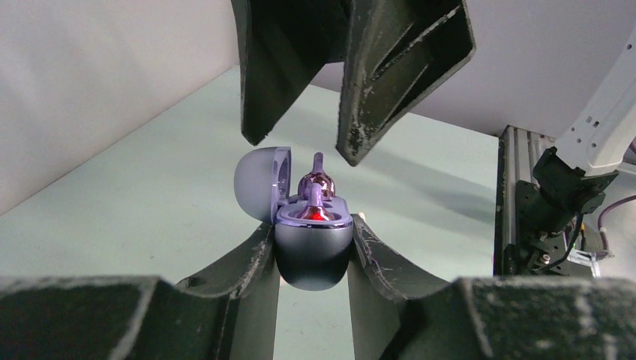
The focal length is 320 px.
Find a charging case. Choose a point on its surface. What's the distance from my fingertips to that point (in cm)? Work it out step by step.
Where the fingertips would meet: at (316, 221), depth ≈ 14.9 cm
Charging case: at (312, 241), depth ≈ 10.5 cm
Forward = object depth − fingertip depth = 10.5 − 14.9 = -4.4 cm
Right of the fingertips ≈ -0.1 cm
Down from the fingertips ≈ 0.1 cm
Distance = √(forward² + right² + down²) = √((-4.4)² + (-0.1)² + 0.1²) = 4.4 cm
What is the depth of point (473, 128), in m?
0.809
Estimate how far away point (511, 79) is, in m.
0.709
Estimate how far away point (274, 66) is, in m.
0.195
